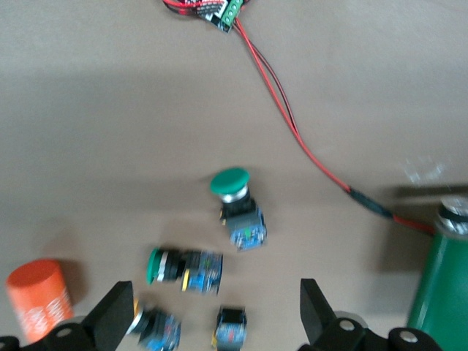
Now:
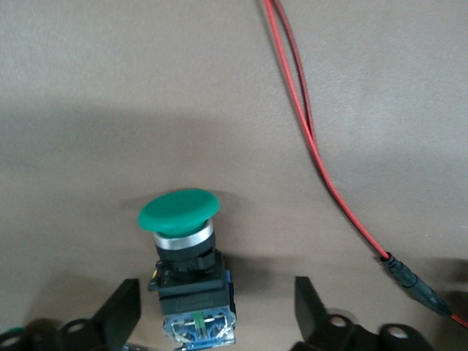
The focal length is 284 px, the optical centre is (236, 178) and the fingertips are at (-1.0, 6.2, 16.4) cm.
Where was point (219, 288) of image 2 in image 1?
[255, 216]
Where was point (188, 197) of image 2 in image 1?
[233, 173]
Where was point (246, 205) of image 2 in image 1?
[264, 172]
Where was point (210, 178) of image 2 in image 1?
[243, 160]
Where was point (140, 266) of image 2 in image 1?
[213, 210]
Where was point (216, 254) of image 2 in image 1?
[251, 200]
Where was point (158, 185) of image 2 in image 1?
[215, 168]
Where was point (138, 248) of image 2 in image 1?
[211, 202]
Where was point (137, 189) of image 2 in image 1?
[205, 171]
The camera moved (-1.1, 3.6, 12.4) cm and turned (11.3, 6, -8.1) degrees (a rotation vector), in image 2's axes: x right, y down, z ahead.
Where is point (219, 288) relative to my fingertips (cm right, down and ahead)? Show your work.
Same point in image 1: (255, 216)
Lens distortion: small
With the camera's turn undone = (255, 216) rotated by (-11.3, -6, 8.1) degrees = (216, 275)
Shift in y = 275 - 288 = -13 px
Pixels from centre = 275 - 178 = 97 px
Depth = (focal length * move down - pixels from centre * move ahead) / shift = (284 * 3.6 - 97 * 12.4) / (-13) = (1022.4 - 1202.8) / (-13) = -180.4 / (-13) = 13.9 cm
Right of the camera = (x - centre x) * depth / focal length = (219 - 236) * 13.9 / 284 = -0.8 cm
Down from the camera = (y - centre y) * depth / focal length = (288 - 178) * 13.9 / 284 = 5.4 cm
Offset = (right, down, depth) - fingertips = (-0.8, 5.4, 13.9) - (-1.0, 6.2, 16.4) = (0.2, -0.8, -2.5) cm
Would closing now pinch that exact spot? maybe
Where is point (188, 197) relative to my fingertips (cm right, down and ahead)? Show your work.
Same point in image 1: (233, 173)
Lens distortion: small
With the camera's turn undone = (233, 173) rotated by (-11.3, -6, 8.1) degrees = (200, 227)
Shift in y = 227 - 197 = 30 px
Pixels from centre = 227 - 178 = 49 px
Depth = (focal length * move down - pixels from centre * move ahead) / shift = (284 * 3.6 - 49 * 12.4) / 30 = (1022.4 - 607.6) / 30 = 414.8 / 30 = 13.8 cm
Right of the camera = (x - centre x) * depth / focal length = (188 - 236) * 13.8 / 284 = -2.3 cm
Down from the camera = (y - centre y) * depth / focal length = (197 - 178) * 13.8 / 284 = 0.9 cm
Offset = (right, down, depth) - fingertips = (-2.3, 0.9, 13.8) - (-1.0, 6.2, 16.4) = (-1.3, -5.3, -2.6) cm
Would closing now pinch that exact spot? no
